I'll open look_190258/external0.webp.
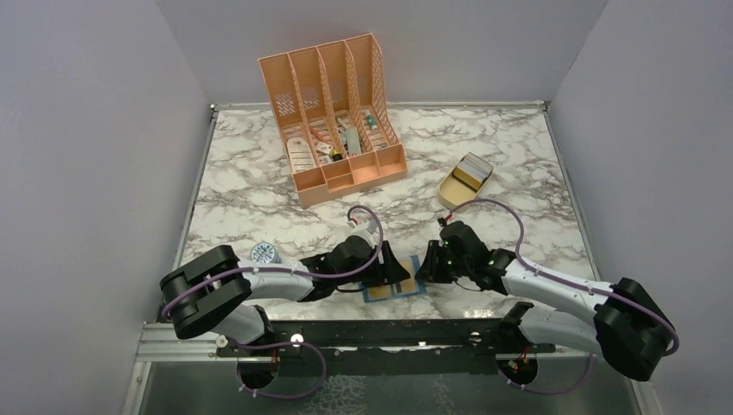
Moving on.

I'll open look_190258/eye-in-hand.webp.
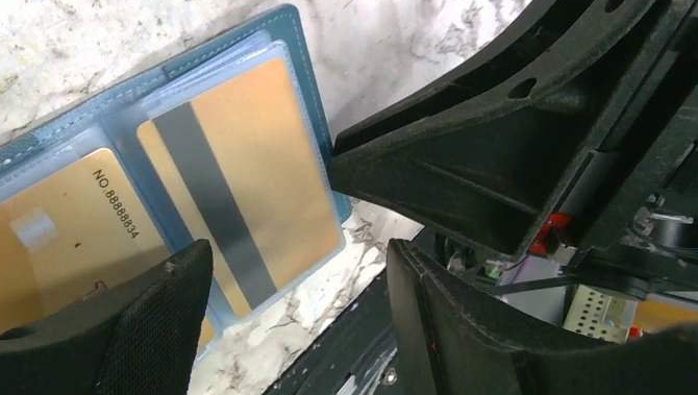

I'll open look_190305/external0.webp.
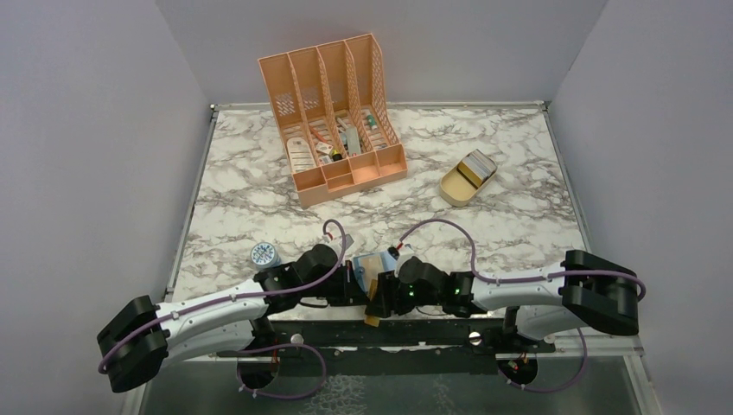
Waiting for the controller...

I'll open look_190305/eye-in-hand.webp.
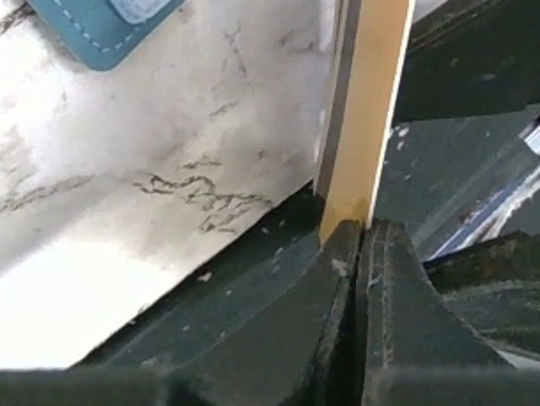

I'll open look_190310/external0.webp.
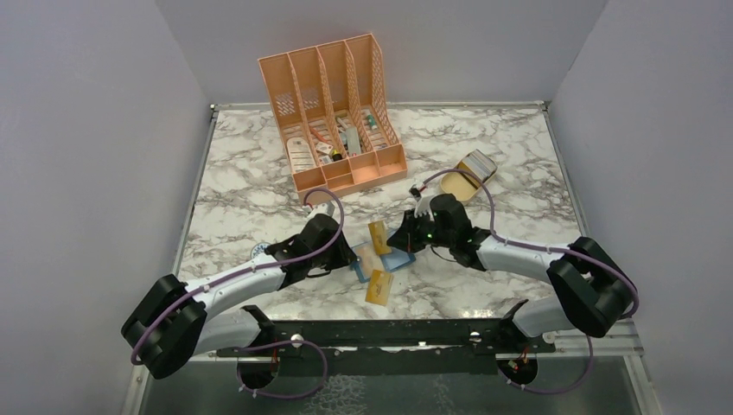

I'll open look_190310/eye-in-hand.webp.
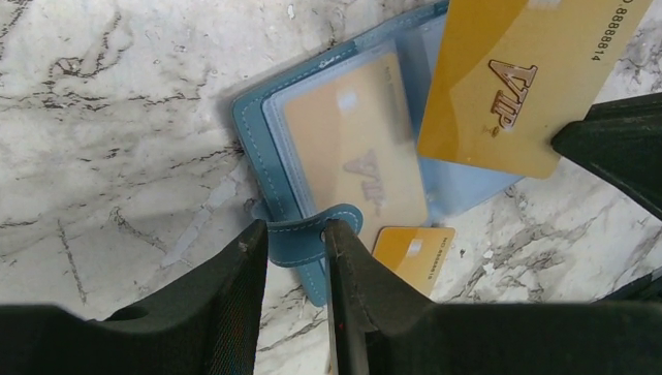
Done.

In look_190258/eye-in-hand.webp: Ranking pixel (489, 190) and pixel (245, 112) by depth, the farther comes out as pixel (489, 190).
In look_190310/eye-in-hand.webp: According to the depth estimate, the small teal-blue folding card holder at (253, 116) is 15.6 centimeters from the camera.
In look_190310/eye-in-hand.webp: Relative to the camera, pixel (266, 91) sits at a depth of 15.8 centimeters.
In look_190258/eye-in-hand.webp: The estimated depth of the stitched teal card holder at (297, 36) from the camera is 17.0 centimeters.
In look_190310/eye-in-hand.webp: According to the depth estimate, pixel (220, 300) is 8.1 centimeters from the camera.
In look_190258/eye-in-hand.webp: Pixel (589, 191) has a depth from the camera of 15.8 centimeters.
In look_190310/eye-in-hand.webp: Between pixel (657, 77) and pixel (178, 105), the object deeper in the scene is pixel (657, 77).
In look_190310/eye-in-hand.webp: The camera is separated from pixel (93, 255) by 15.0 centimeters.
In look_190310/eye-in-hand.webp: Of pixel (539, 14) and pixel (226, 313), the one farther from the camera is pixel (539, 14).
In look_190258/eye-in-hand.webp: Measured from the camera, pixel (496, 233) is 17.7 centimeters away.
